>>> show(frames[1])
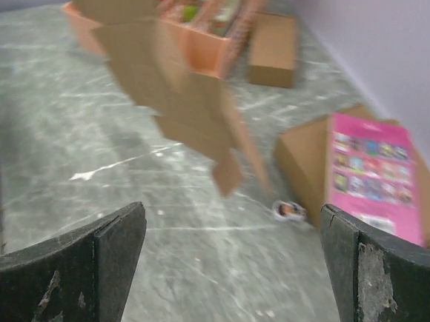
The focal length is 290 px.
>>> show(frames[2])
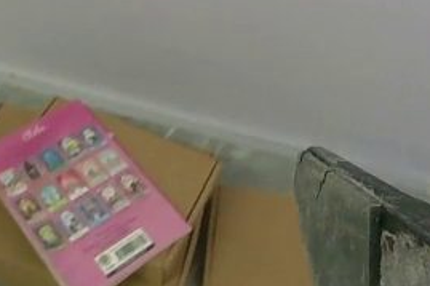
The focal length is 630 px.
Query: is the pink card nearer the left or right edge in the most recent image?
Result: left
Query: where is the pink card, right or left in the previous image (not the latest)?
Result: right
